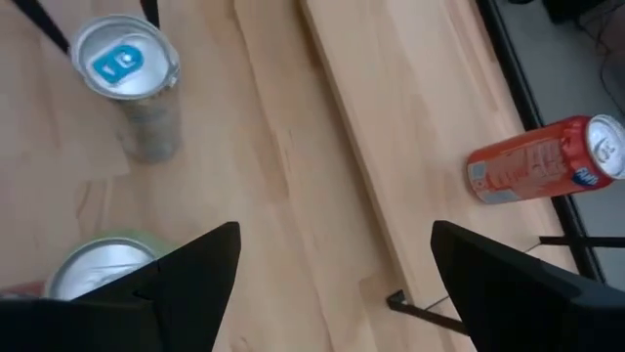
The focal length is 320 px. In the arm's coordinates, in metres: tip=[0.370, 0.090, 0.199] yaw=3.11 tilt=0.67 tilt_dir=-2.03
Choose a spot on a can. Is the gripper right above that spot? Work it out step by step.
Can: at (562, 159)
Going straight down, the gripper lands at: (253, 247)
Gap right in the picture ≈ 0.229 m
Gap up in the picture ≈ 0.068 m
Picture right, in the arm's axes = (cos(yaw), sin(yaw)) = (cos(3.11), sin(3.11)) = (-1.000, 0.032)
Picture up, in the arm's axes = (-sin(yaw), cos(yaw)) = (-0.032, -1.000)
Move = gap right · picture right + gap up · picture up = 0.229 · (-1.000, 0.032) + 0.068 · (-0.032, -1.000) = (-0.231, -0.061) m
Goal = tip + move = (0.370, 0.090) + (-0.231, -0.061) = (0.139, 0.029) m
Length of the move = √((-0.231)² + (-0.061)²) = 0.239 m
Lined up (within 0.02 m)? 0.239 ≥ 0.02, so no
